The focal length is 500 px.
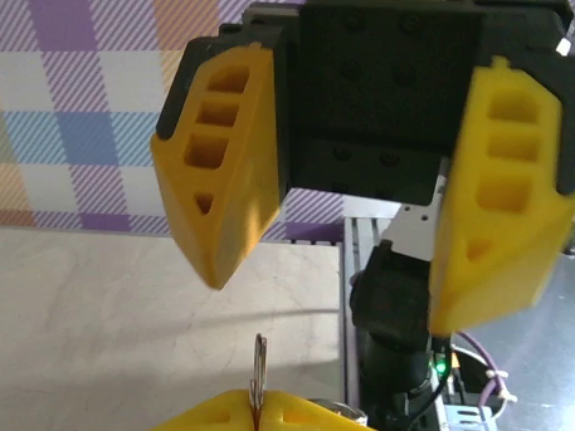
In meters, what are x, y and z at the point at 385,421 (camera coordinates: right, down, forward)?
(0.087, 0.184, 0.440)

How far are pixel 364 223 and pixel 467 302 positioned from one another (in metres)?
0.67

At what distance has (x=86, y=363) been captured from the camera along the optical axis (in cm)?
50.8

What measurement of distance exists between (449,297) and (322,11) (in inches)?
3.62

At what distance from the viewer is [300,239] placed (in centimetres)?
79.9

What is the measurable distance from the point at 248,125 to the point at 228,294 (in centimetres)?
50.9

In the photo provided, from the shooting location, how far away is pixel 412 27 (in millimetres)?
143

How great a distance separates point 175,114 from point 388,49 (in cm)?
6.6

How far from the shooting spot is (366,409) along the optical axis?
0.46m

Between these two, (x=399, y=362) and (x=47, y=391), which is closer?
(x=399, y=362)

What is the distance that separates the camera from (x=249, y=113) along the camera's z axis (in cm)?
12.4

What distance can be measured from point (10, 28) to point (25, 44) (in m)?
0.03

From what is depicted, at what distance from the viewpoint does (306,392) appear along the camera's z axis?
0.48 meters

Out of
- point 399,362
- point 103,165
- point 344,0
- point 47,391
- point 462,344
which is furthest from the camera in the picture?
point 103,165

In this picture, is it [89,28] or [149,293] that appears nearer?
[149,293]

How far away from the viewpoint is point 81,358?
514 mm

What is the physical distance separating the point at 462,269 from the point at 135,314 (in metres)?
0.54

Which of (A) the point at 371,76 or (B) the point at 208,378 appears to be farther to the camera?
(B) the point at 208,378

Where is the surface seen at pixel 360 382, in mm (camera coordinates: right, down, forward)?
(71, 164, 482)

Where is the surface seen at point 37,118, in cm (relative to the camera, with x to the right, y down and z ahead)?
(-38.4, -14.9, 73.5)

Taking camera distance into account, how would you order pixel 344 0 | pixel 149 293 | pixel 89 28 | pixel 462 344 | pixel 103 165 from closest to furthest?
pixel 344 0 → pixel 462 344 → pixel 149 293 → pixel 89 28 → pixel 103 165

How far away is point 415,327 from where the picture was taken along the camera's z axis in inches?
15.65

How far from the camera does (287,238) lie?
800mm
